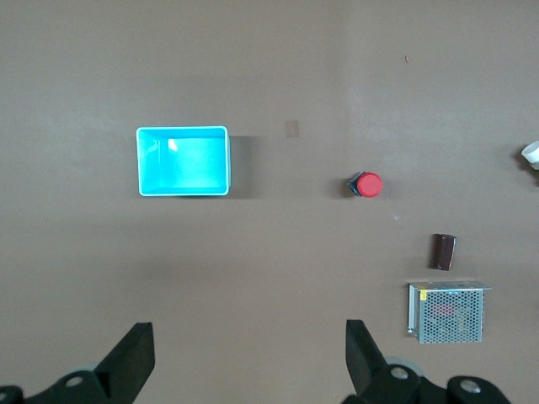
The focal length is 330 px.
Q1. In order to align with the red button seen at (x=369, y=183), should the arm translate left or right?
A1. From what I can see, right.

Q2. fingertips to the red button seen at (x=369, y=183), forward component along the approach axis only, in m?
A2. That'd be 0.348 m.

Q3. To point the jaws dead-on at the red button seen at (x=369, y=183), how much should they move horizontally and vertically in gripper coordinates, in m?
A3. Move the gripper 0.160 m right and 0.067 m up.

